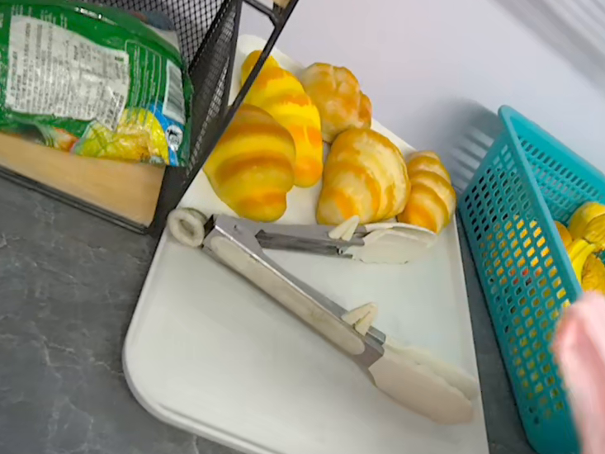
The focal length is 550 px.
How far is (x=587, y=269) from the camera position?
618 millimetres

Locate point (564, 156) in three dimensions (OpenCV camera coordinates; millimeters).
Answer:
(299, -73, 620)

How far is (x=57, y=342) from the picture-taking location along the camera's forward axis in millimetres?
282

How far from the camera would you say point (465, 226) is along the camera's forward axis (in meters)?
0.594

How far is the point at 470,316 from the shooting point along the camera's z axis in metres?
0.513

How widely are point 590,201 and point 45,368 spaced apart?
0.629m

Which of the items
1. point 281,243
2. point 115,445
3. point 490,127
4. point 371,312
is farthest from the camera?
point 490,127

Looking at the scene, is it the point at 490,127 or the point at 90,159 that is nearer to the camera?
the point at 90,159

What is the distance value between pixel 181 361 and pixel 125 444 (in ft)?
0.170

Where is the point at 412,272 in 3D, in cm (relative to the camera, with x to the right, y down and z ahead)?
(10.0, 4.0, 49.0)

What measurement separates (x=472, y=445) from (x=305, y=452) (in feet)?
0.485

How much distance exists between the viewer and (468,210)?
1.957 feet

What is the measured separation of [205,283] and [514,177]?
0.332 meters

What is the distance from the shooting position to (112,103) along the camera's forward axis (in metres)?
0.316

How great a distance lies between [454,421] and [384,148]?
0.222 meters

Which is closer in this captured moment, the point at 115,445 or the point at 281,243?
the point at 115,445

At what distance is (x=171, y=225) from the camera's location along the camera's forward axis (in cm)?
32.4

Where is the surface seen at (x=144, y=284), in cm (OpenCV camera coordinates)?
(-9.2, 3.3, 33.0)

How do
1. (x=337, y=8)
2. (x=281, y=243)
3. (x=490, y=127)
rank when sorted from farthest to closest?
(x=490, y=127) > (x=337, y=8) > (x=281, y=243)

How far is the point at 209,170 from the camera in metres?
0.400

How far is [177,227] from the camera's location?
0.326m

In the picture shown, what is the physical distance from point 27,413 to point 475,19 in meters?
0.509

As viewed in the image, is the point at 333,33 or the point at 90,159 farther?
the point at 333,33
